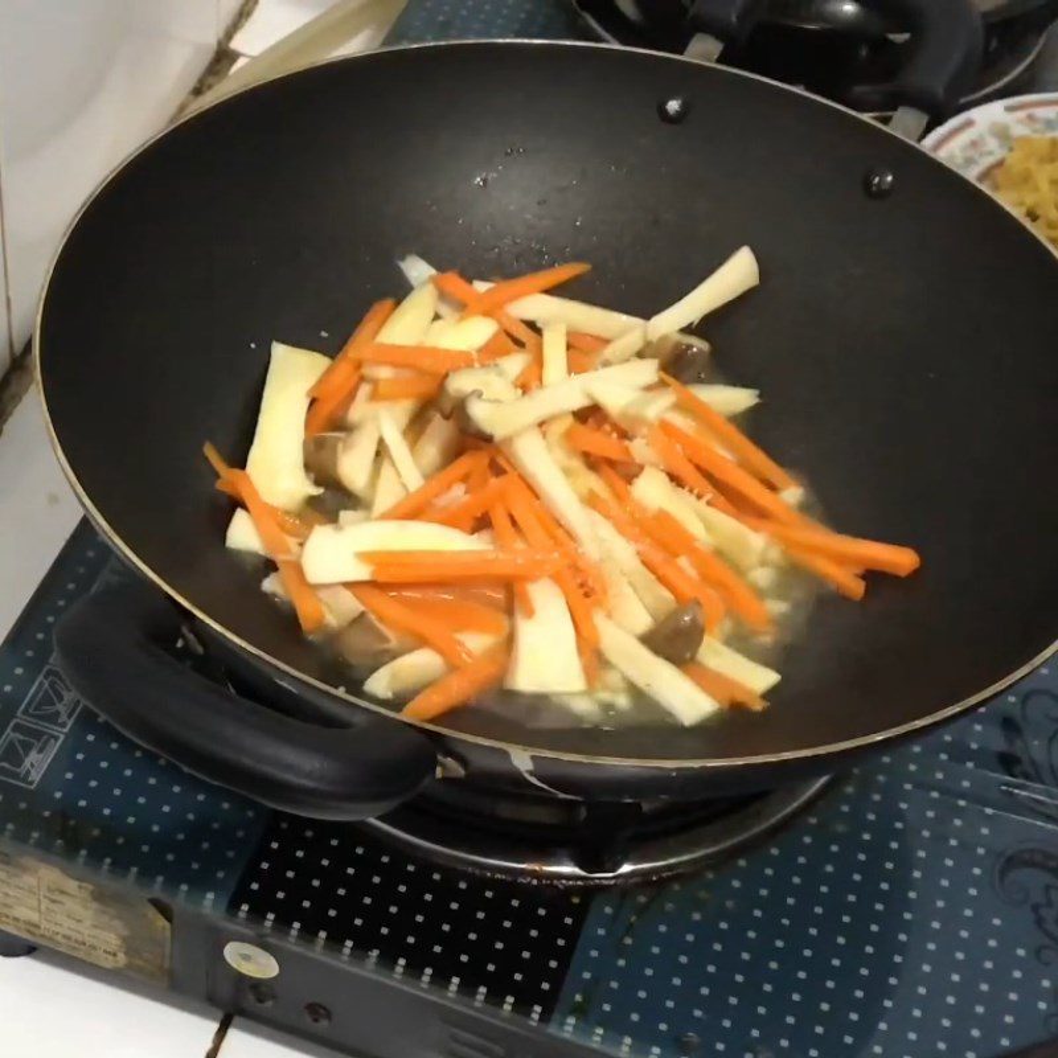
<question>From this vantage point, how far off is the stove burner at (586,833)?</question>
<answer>26.8 inches</answer>
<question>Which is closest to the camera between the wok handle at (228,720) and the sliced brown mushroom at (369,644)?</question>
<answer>the wok handle</answer>
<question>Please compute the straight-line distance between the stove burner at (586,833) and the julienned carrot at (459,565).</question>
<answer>3.9 inches</answer>
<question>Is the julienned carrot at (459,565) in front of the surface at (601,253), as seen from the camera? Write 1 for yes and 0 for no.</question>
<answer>1</answer>
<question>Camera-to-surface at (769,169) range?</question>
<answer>31.0 inches</answer>
